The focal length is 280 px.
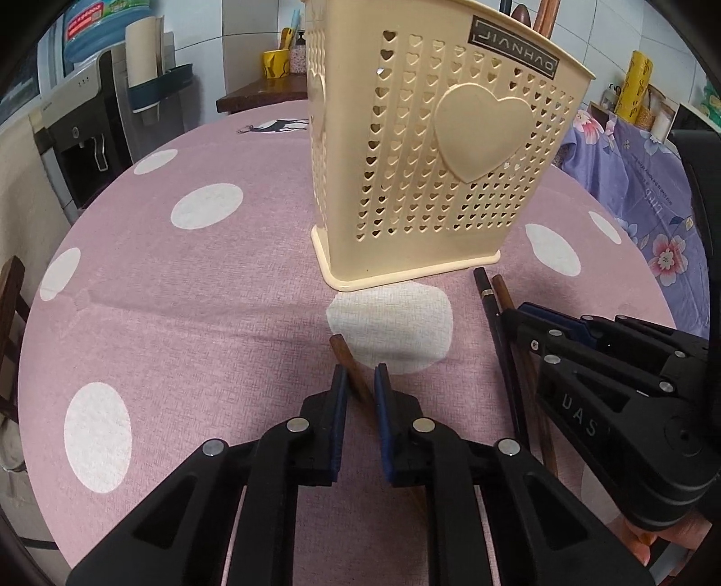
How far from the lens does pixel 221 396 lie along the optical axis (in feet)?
0.382

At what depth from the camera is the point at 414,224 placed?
0.135m

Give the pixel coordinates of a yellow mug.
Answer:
[276,62]

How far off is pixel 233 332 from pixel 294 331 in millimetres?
34

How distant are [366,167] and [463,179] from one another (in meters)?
0.048

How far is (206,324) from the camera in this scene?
0.452 ft

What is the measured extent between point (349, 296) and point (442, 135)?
99 millimetres

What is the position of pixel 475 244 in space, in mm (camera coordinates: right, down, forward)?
(73, -37, 163)

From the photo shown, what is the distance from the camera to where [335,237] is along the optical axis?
0.430ft

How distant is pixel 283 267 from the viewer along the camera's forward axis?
0.166m

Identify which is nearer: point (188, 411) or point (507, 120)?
point (507, 120)

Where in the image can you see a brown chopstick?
[348, 360]

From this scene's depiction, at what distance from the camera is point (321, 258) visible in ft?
0.546

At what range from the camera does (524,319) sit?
13.0cm

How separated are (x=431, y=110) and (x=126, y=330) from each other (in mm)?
201

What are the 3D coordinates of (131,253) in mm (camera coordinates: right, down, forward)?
(-187, -40, 165)

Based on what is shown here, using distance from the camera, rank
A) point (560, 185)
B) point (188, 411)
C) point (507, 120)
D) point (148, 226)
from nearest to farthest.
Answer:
point (507, 120) < point (188, 411) < point (148, 226) < point (560, 185)

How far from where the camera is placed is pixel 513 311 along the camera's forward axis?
14.0 cm

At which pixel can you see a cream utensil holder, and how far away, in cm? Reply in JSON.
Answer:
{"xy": [432, 153], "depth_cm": 9.9}

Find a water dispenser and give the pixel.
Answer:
(89, 118)

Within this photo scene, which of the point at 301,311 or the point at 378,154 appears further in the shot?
the point at 301,311

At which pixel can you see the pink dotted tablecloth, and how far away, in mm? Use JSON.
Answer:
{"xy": [202, 315], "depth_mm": 141}
